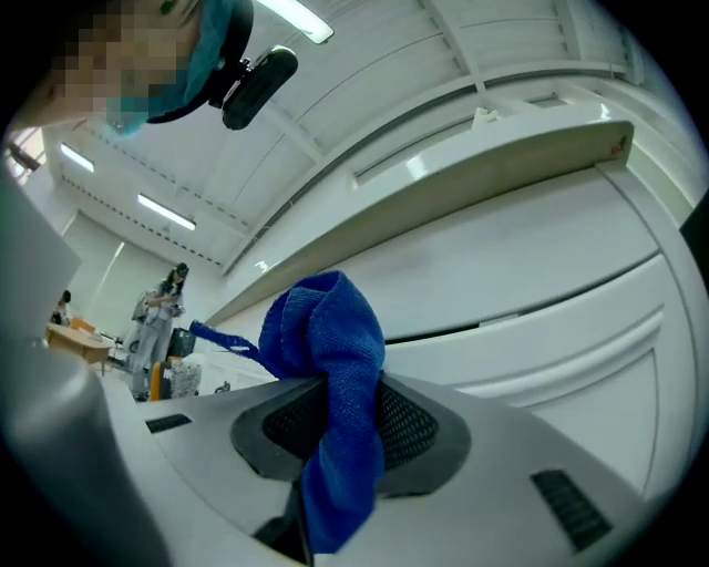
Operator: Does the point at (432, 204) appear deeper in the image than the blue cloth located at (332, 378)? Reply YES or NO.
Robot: YES
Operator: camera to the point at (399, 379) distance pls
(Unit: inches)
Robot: 3.5 inches or so.
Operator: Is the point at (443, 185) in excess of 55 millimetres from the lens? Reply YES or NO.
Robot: YES
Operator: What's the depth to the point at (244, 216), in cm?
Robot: 246.7 centimetres.
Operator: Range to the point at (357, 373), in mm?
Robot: Around 90 millimetres.
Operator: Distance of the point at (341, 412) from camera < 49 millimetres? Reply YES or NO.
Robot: NO
